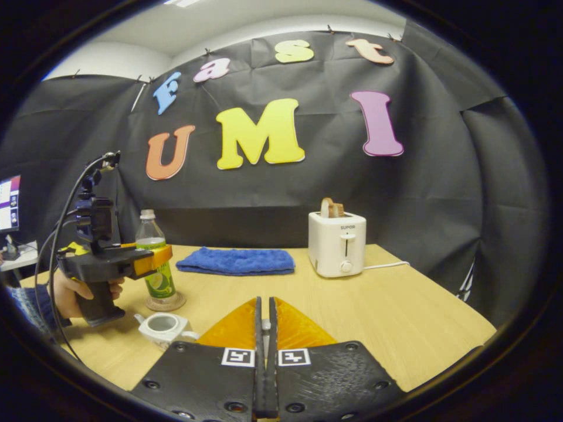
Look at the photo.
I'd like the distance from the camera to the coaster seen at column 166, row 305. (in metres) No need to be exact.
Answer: Approx. 0.28 metres
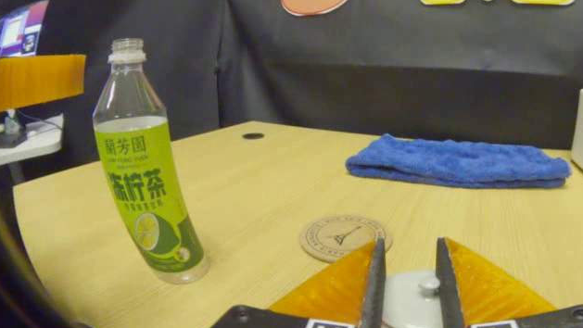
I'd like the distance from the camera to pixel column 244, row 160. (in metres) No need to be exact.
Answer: Approx. 0.59 metres
